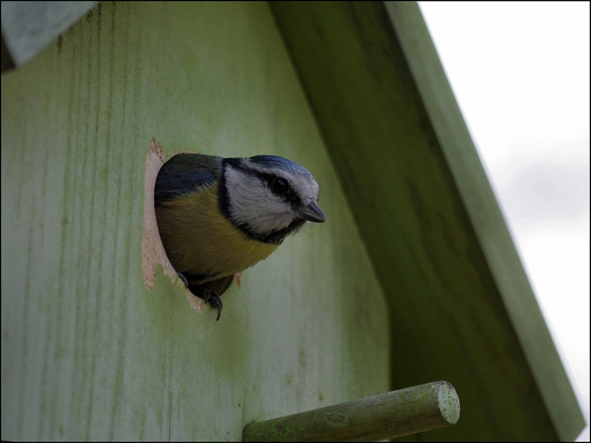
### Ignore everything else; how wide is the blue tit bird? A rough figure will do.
45 mm.

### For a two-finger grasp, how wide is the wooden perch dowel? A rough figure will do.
10 mm.

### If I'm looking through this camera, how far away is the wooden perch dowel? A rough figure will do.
263 mm.

